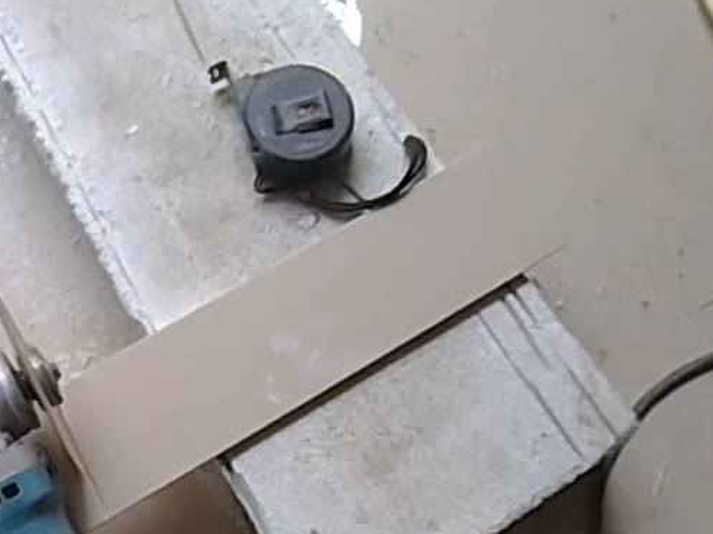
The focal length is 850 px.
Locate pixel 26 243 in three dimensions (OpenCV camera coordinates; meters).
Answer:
(-0.217, -0.016, 0.540)

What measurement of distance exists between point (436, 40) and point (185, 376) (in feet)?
1.026

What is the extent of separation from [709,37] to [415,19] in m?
0.200

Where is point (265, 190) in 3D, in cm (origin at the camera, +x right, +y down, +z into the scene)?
(-5.3, -4.4, 48.2)

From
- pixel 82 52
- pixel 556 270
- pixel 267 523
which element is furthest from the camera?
pixel 556 270

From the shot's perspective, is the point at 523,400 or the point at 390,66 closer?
the point at 523,400

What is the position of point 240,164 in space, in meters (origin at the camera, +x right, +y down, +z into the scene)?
(-0.068, -0.060, 0.494)

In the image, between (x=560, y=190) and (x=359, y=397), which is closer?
(x=359, y=397)

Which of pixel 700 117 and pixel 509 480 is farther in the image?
pixel 700 117

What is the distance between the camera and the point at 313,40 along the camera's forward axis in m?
0.521

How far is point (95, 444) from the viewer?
43.2cm

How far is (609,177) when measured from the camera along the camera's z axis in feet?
1.935

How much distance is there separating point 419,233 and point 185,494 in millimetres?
209

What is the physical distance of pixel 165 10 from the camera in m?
0.523

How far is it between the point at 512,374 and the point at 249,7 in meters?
0.272

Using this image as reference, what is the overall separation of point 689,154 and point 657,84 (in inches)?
2.07

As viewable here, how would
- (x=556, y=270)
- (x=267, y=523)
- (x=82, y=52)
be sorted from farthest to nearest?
(x=556, y=270) → (x=82, y=52) → (x=267, y=523)

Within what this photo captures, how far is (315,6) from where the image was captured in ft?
1.741

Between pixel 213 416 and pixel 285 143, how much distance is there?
154 mm

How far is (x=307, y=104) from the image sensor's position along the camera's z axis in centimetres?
47.5

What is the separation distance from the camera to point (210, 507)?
0.504m

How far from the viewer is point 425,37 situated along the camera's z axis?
2.012ft

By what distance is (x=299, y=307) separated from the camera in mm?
459
